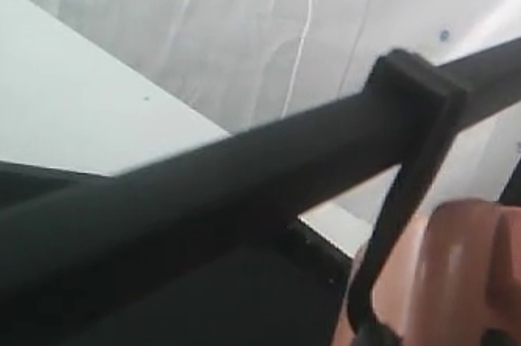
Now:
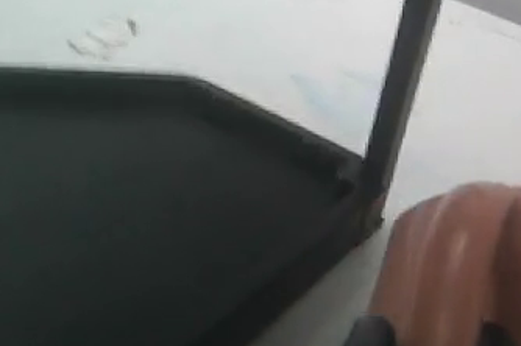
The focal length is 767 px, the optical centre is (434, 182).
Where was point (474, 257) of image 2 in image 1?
moved
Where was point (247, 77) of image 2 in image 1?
out of view
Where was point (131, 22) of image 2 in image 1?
hidden
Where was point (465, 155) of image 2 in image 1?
out of view
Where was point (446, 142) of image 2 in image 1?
out of view
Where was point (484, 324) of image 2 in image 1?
on the gripper
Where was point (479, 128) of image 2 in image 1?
out of view
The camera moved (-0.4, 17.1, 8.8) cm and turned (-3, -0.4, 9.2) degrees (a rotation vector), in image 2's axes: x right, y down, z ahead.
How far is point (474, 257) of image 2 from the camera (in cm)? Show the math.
Match in image 1: it moved, so can't triangulate
Depth ≈ 11.7 cm
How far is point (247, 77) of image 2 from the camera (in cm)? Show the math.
Match in image 1: out of view, so can't triangulate
Depth ≈ 40.2 cm
